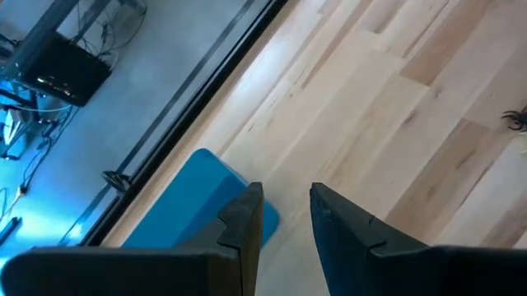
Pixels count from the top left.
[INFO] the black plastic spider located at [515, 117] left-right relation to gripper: right
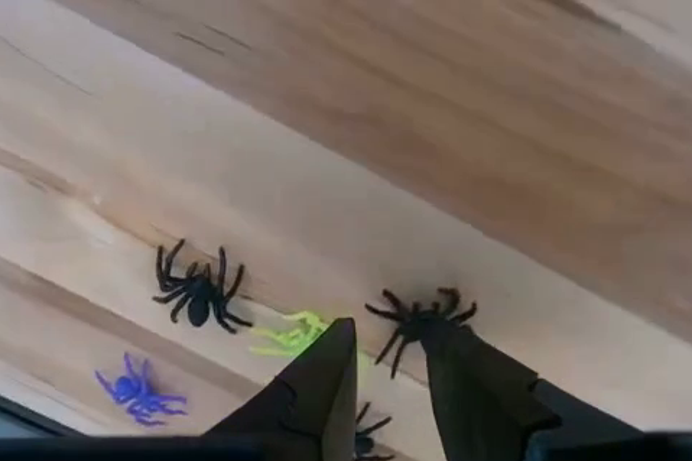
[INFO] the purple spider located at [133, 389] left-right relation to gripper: left
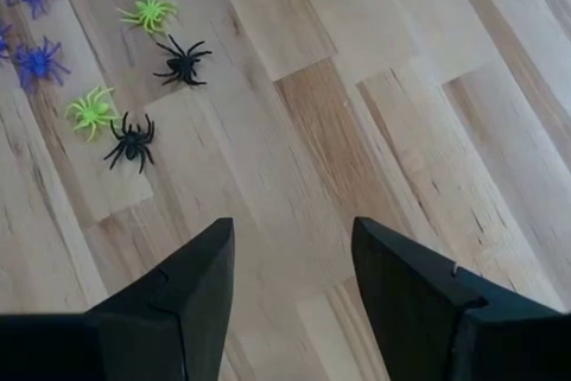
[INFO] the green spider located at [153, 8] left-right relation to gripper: left
